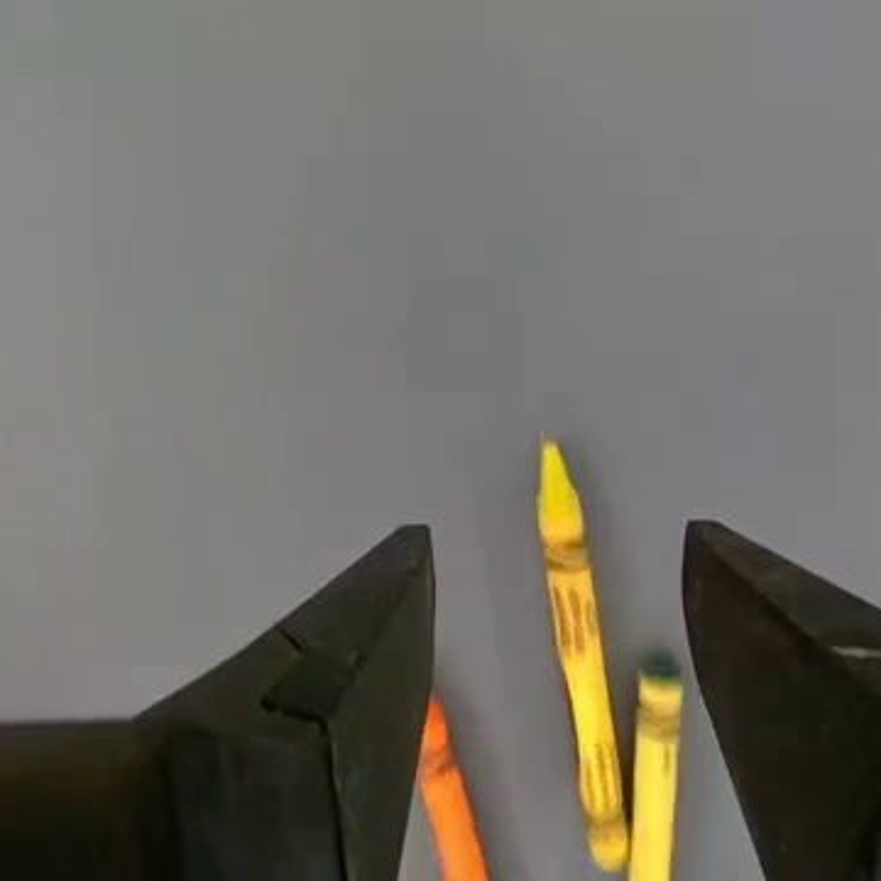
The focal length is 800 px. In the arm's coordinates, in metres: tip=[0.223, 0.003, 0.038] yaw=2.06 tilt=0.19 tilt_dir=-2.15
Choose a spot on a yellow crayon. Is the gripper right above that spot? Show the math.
Yellow crayon: pixel (564, 622)
Going straight down, the gripper lands at: (558, 499)
Offset right in the picture ≈ 0.002 m
Offset up in the picture ≈ -0.025 m
Picture right, in the arm's axes = (cos(yaw), sin(yaw)) = (cos(2.06), sin(2.06)) = (-0.470, 0.883)
Picture up, in the arm's axes = (-sin(yaw), cos(yaw)) = (-0.883, -0.470)
Move = offset right · picture right + offset up · picture up = 0.002 · (-0.470, 0.883) + (-0.025) · (-0.883, -0.470) = (0.021, 0.014) m
Target = tip + move = (0.223, 0.003) + (0.021, 0.014) = (0.244, 0.017) m
Distance to move = √(0.021² + 0.014²) = 0.025 m
Lined up (within 0.02 m)? 0.025 ≥ 0.02, so no
